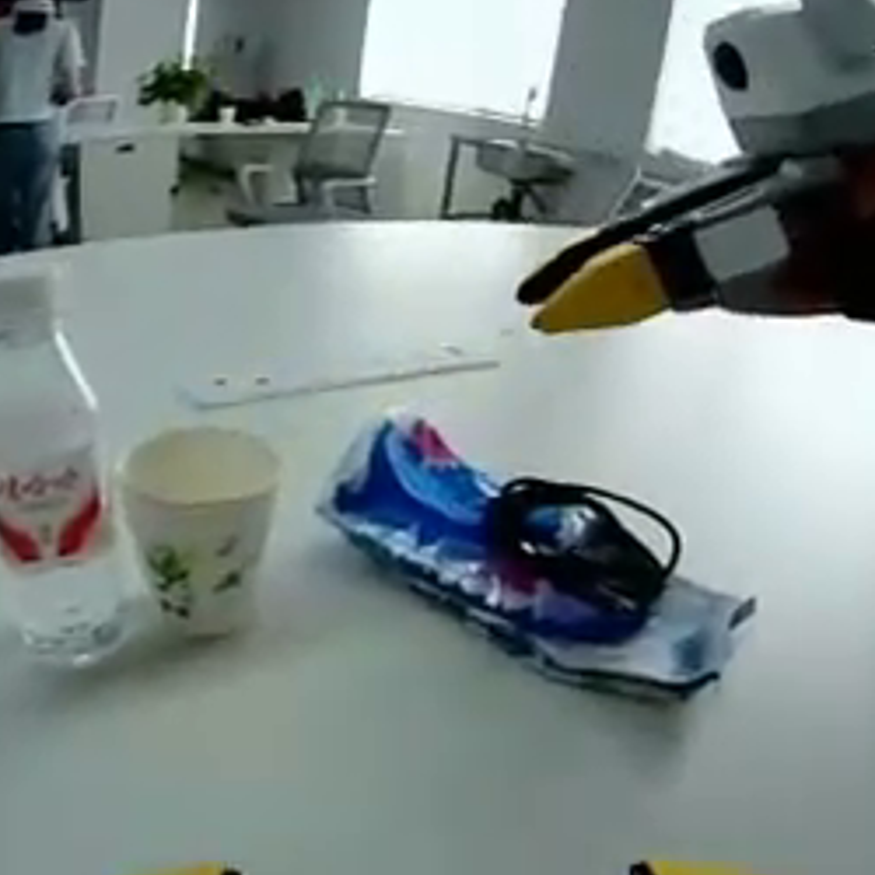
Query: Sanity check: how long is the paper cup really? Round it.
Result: Approx. 9 cm.
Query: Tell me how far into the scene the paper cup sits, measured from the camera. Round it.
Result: Approx. 31 cm.
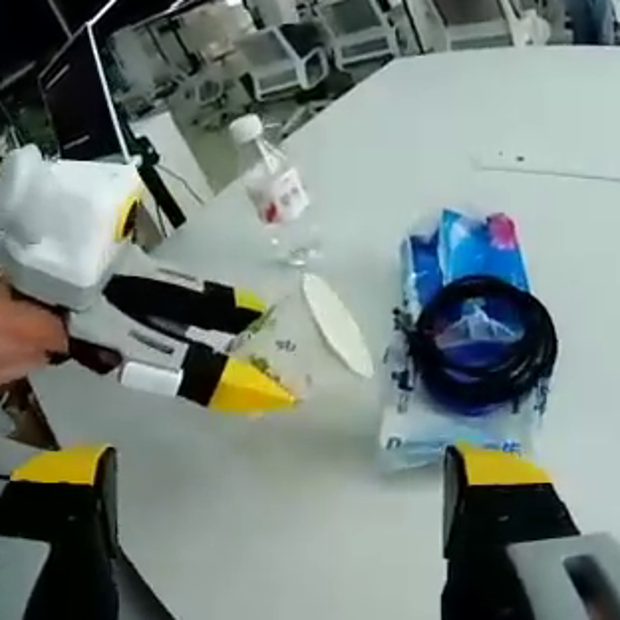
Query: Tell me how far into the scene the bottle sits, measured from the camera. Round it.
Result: Approx. 42 cm.
